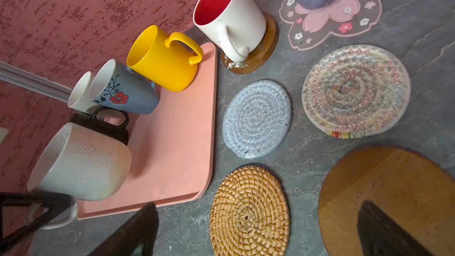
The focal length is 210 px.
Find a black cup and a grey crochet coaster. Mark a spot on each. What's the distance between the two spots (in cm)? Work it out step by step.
Black cup: pixel (117, 131), depth ≈ 44.3 cm
Grey crochet coaster: pixel (257, 117), depth ≈ 27.7 cm
Offset across the image ≈ 30.2 cm
Depth offset = 44.3 - 27.7 = 16.6 cm
Distance = sqrt(offset across the image^2 + depth offset^2) = sqrt(30.2^2 + 16.6^2) = 34.5 cm
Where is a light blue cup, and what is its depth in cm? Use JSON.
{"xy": [121, 89], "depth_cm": 37.5}
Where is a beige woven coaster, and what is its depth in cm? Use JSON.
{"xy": [249, 213], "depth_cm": 23.3}
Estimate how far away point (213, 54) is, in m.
0.398
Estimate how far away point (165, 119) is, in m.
0.406
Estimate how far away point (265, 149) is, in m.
0.253
